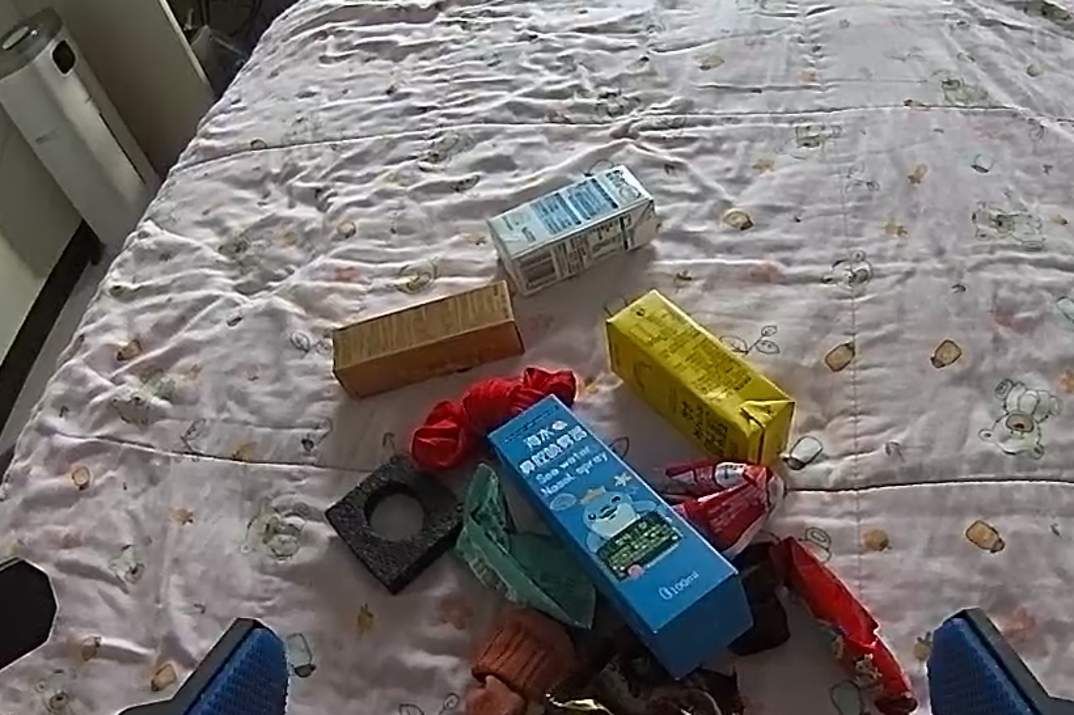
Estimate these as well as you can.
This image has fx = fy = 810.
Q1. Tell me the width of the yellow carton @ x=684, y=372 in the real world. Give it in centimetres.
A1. 6

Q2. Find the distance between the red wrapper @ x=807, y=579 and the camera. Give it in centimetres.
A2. 39

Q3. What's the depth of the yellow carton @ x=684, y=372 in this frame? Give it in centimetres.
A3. 45

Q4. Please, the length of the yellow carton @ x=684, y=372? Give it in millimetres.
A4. 127

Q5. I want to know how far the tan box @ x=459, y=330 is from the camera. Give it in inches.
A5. 20

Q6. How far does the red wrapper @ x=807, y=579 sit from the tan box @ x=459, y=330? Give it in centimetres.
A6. 27

